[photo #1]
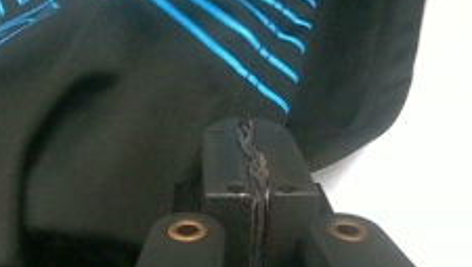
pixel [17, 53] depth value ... 0.193 meters
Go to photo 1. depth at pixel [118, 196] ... 0.160 meters
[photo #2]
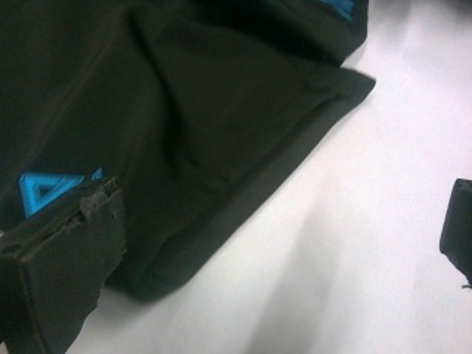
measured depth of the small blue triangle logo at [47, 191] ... 0.124 meters
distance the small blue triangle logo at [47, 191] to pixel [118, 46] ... 0.097 meters
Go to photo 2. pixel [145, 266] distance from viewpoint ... 0.120 meters
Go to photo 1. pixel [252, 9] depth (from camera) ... 0.194 meters
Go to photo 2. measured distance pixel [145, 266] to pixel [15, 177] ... 0.062 meters
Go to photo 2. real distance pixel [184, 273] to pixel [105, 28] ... 0.151 meters
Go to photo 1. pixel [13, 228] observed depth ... 0.155 meters
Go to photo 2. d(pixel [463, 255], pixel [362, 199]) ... 0.090 meters
